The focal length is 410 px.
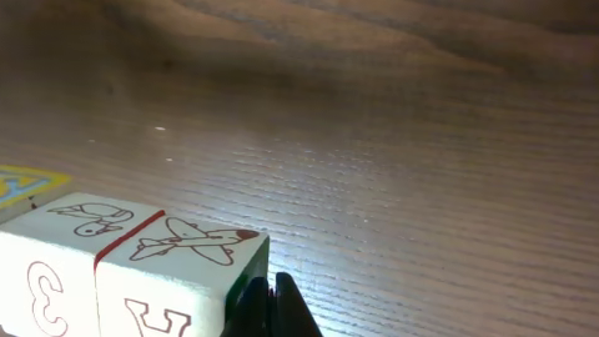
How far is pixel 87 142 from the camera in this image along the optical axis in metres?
0.221

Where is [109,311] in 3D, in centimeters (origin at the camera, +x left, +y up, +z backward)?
(4.2, -3.1, -8.6)

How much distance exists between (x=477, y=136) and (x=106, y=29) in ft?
0.660

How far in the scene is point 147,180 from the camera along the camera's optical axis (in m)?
0.216

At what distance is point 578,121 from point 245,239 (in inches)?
6.39

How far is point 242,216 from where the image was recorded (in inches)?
8.22

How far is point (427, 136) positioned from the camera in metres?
0.194

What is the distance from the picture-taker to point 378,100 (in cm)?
19.7

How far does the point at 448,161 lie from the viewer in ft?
0.633

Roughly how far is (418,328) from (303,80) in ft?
0.428

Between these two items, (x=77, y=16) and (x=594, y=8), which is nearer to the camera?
(x=594, y=8)

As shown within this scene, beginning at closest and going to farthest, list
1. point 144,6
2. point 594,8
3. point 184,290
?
1. point 184,290
2. point 594,8
3. point 144,6

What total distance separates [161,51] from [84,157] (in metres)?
0.076

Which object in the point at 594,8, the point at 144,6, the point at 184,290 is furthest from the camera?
the point at 144,6

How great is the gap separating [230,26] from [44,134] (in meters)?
0.129

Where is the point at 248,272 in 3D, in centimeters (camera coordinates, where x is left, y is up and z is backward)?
(1.1, -2.3, -9.0)

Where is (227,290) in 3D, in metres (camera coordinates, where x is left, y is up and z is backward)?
(0.014, -0.024, -0.080)

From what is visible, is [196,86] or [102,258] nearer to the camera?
[102,258]

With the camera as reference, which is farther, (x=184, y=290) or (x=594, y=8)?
(x=594, y=8)

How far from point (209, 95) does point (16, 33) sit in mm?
132

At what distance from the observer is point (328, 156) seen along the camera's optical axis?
0.201 m

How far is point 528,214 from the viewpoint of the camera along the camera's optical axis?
0.189 meters

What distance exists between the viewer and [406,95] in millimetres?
195
